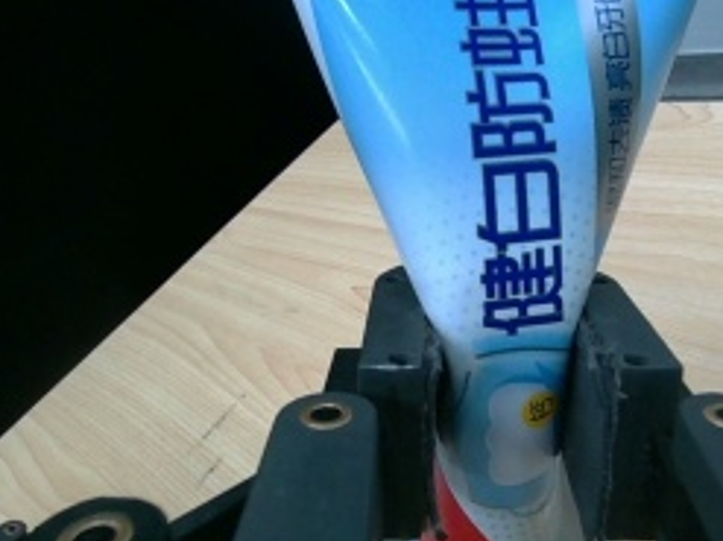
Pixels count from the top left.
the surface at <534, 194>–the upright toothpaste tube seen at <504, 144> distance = 7 mm
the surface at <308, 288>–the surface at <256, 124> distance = 1185 mm
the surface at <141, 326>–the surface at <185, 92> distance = 1005 mm
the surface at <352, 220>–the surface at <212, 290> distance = 101 mm
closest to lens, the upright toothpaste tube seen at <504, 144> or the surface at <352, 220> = the upright toothpaste tube seen at <504, 144>
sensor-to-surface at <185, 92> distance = 1327 mm
